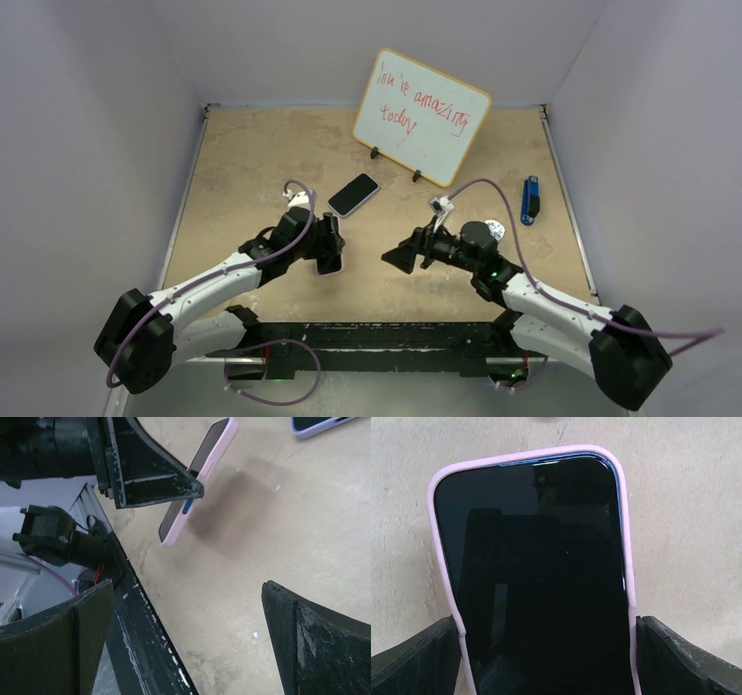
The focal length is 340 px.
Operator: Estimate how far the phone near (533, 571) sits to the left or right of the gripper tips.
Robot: 0.6 cm to the left
